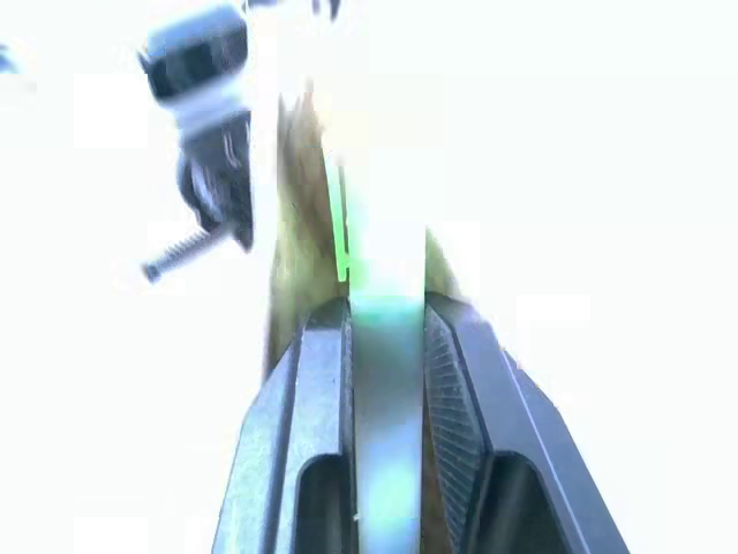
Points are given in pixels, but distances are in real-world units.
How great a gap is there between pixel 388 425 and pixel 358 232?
4.2cm

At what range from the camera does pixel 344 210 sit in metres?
0.090

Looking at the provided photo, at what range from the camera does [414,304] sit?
89 mm

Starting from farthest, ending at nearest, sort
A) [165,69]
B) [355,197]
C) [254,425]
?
1. [165,69]
2. [355,197]
3. [254,425]

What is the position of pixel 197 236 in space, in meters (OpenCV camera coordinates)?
(-0.077, -0.019, 0.214)

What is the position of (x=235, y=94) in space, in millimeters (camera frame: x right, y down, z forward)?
(-50, -73, 182)

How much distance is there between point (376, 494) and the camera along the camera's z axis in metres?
0.102

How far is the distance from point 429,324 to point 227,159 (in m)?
0.138

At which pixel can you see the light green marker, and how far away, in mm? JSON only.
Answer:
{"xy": [382, 334], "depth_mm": 90}

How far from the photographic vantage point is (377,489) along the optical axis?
10.2 centimetres

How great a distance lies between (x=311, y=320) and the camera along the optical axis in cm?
8.0

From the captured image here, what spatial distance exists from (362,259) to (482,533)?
0.161 ft

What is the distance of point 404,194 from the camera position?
0.085 m

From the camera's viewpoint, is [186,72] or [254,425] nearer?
[254,425]

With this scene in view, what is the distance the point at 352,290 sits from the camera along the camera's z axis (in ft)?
0.292

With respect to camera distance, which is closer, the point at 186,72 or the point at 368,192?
the point at 368,192

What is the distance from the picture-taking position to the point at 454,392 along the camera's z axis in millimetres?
68

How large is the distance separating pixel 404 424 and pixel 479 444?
0.041 metres
